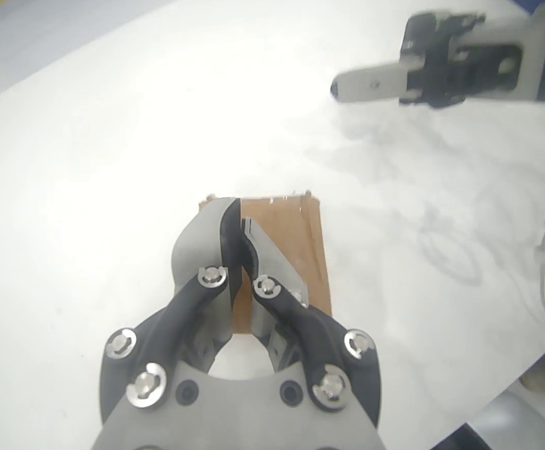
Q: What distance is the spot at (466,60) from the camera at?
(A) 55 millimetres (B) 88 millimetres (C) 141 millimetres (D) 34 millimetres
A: (C)
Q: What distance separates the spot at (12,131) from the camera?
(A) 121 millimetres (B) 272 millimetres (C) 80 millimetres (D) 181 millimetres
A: (B)
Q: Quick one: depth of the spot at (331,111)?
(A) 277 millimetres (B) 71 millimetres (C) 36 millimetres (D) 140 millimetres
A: (A)
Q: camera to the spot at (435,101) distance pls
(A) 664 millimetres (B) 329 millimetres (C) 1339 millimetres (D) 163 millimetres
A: (D)
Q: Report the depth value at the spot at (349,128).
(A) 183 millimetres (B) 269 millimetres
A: (B)
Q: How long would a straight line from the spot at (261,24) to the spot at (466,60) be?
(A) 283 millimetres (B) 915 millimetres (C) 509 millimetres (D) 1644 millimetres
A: (A)
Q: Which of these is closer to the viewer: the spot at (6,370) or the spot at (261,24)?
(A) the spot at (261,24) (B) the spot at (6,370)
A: (B)
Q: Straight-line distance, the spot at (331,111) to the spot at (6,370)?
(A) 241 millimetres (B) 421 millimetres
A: (B)
